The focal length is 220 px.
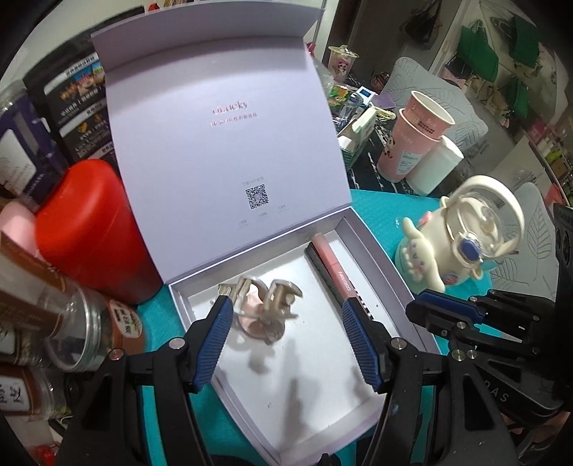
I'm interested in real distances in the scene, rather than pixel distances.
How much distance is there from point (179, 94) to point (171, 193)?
0.092 m

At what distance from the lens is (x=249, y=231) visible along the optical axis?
20.5 centimetres

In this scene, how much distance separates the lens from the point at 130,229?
154 mm

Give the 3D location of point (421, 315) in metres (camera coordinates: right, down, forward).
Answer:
(0.098, 0.053, 0.131)

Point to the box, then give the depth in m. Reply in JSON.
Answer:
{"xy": [222, 151], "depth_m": 0.177}

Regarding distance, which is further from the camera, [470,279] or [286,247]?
[470,279]

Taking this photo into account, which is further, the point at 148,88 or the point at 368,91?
the point at 368,91

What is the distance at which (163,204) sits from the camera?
165mm

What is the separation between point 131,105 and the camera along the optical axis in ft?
0.422

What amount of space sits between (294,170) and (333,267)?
110mm

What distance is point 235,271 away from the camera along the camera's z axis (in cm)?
24.0

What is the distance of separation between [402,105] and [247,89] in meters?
0.657

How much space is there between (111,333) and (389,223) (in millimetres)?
384

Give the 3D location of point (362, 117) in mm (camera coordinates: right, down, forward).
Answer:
(118, -192, 283)

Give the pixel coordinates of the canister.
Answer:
(90, 229)

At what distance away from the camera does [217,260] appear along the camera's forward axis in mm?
198

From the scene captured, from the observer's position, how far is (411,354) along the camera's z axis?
6.5cm

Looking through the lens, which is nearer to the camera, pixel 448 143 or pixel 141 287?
pixel 141 287

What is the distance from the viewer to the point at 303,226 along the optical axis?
0.232 metres
